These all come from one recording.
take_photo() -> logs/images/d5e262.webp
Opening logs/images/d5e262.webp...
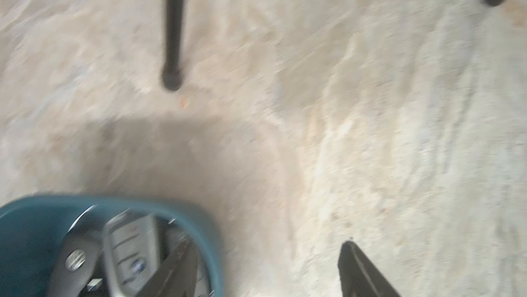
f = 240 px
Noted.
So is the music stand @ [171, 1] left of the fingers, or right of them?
left
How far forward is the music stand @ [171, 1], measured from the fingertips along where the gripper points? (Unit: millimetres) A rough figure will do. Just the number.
100
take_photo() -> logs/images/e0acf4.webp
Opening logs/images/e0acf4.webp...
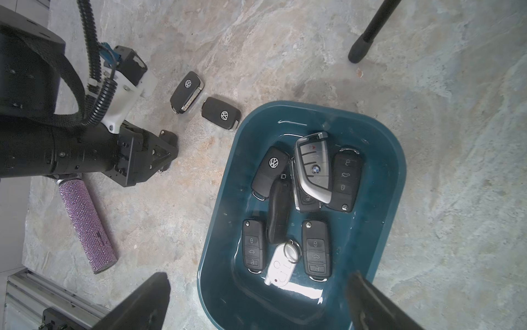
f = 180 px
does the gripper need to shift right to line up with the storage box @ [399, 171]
yes
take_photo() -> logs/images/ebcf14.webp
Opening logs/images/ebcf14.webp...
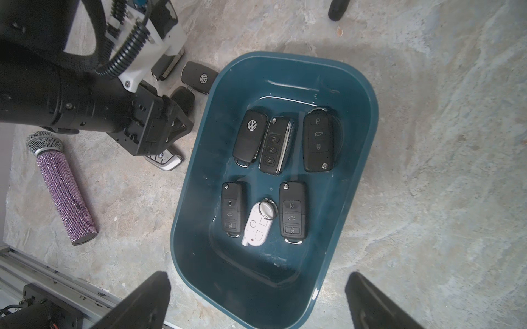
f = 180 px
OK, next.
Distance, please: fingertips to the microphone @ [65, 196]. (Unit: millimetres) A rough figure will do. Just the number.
449
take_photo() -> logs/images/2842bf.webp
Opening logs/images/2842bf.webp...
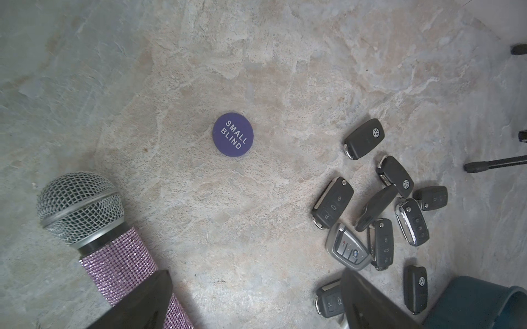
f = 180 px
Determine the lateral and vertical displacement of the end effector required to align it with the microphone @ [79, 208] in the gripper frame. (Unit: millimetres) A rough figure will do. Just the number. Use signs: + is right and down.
[-127, -7]
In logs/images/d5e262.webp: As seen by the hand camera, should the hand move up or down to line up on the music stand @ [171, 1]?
up
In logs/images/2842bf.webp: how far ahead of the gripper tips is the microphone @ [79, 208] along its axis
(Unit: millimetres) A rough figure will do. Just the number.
44
